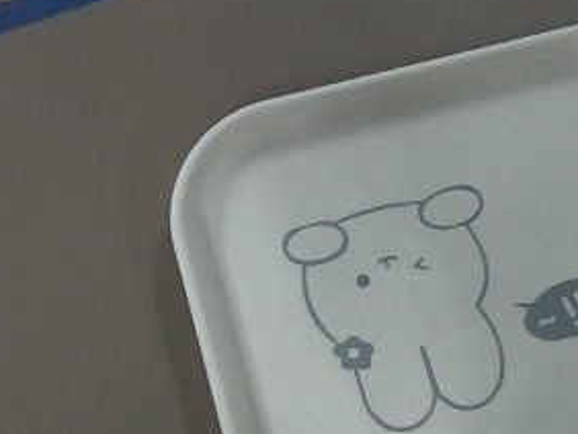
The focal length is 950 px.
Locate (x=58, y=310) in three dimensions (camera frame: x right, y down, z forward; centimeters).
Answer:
(-6.4, 2.6, 26.9)

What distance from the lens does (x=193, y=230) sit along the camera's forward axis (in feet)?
0.897

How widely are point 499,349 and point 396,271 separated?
3.6 cm

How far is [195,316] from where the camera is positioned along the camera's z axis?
26.6cm

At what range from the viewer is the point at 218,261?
0.273 meters

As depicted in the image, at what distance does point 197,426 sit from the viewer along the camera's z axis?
0.262 m

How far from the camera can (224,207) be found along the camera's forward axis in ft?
0.909

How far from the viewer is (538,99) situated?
0.952 ft

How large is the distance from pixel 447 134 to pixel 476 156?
0.011m

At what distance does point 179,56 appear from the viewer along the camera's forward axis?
291mm

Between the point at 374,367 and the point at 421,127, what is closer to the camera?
the point at 374,367

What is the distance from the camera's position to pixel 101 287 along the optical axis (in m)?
0.271

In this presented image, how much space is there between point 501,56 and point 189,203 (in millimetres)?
103

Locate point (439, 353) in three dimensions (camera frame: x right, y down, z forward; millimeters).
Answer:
(43, 38, 268)

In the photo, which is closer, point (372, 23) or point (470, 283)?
point (470, 283)

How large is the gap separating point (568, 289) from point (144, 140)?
13.2cm

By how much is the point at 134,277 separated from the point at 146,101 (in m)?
0.054

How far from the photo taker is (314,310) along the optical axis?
0.270 metres

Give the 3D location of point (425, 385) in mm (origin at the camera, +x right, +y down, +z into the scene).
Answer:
(38, 47, 265)

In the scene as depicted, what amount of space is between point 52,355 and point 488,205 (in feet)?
0.433

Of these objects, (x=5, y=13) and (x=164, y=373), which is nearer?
(x=164, y=373)
